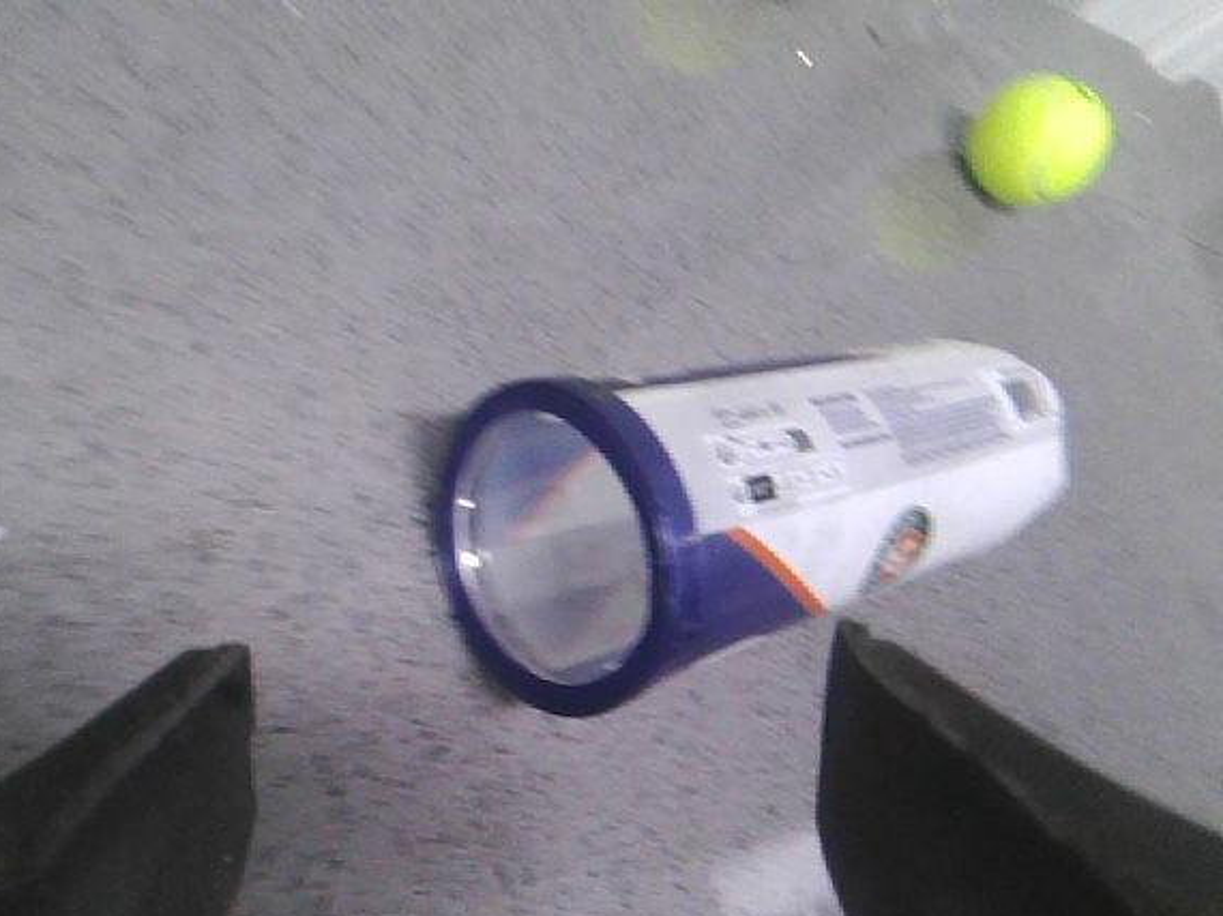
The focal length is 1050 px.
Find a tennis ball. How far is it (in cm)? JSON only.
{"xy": [1039, 140], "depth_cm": 52.5}
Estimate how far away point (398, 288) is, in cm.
29.7
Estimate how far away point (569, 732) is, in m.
0.271
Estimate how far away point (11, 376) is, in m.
0.224
